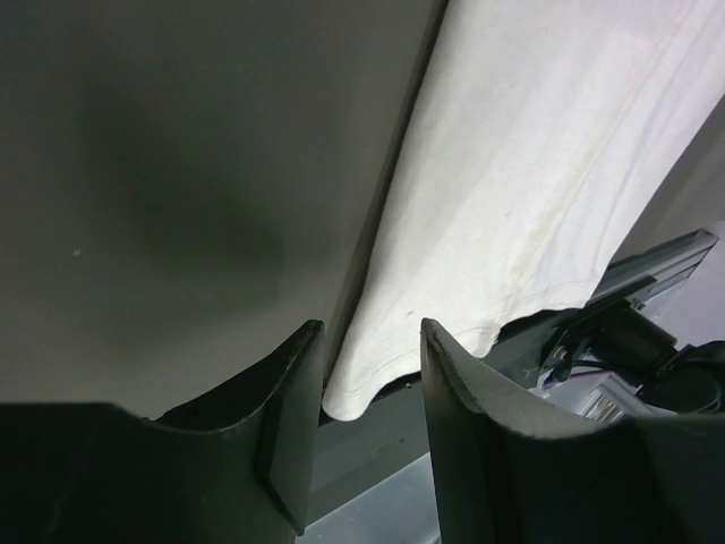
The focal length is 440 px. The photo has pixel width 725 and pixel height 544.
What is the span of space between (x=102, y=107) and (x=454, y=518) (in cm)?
10.7

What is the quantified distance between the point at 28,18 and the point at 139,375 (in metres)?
0.099

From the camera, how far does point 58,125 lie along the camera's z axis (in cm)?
8.5

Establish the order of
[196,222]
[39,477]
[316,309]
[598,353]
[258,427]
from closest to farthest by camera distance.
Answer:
[39,477], [258,427], [196,222], [316,309], [598,353]

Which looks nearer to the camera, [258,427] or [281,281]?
[258,427]

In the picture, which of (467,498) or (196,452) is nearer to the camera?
(196,452)

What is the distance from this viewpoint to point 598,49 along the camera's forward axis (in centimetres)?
17.0

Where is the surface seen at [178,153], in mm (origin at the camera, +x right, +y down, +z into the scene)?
(-44, -28, 102)

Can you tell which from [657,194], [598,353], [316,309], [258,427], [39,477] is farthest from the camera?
[598,353]

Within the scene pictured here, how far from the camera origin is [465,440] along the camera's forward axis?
73 millimetres

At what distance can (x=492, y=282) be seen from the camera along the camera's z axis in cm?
23.9

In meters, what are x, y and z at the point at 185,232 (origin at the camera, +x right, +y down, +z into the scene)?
(-0.048, -0.011, 0.116)

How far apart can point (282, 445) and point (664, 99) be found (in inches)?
10.19

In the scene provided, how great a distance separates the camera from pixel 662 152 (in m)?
0.273

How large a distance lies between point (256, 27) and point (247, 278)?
0.072 metres

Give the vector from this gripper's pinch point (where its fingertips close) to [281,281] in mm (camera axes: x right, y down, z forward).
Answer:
(-30, -16, 0)

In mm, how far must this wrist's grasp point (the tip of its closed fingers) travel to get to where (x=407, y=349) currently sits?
80

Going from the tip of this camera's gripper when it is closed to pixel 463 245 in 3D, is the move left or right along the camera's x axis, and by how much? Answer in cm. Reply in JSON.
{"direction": "right", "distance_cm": 4.2}

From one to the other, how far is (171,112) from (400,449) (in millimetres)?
287

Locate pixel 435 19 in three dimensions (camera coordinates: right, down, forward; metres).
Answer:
(0.019, -0.070, 0.122)

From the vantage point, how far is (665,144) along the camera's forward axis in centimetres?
26.9

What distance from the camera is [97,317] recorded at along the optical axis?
0.116 meters

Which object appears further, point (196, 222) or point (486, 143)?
point (486, 143)

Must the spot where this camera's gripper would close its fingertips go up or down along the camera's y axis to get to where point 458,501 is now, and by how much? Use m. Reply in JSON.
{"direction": "down", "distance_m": 0.023}

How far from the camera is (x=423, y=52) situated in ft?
0.413

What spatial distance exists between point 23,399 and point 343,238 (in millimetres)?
103

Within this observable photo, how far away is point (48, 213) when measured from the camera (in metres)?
0.094
